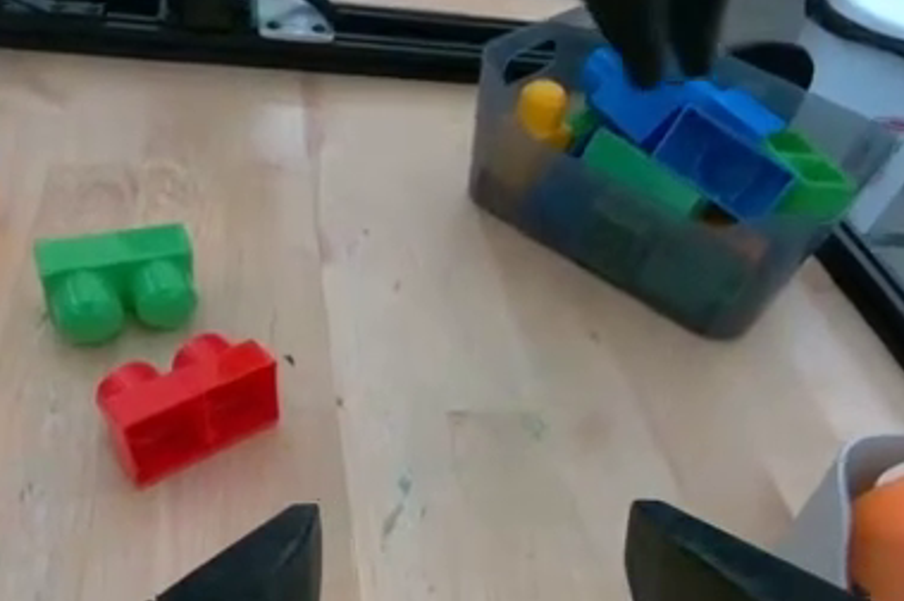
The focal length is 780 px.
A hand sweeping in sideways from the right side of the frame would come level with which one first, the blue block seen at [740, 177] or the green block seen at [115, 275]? the blue block
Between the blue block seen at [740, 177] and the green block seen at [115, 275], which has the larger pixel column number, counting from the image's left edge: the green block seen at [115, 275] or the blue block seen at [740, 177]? the blue block
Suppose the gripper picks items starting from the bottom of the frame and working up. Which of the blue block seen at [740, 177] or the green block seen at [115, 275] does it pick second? the blue block
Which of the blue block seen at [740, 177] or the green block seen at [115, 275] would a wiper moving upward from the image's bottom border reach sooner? the green block
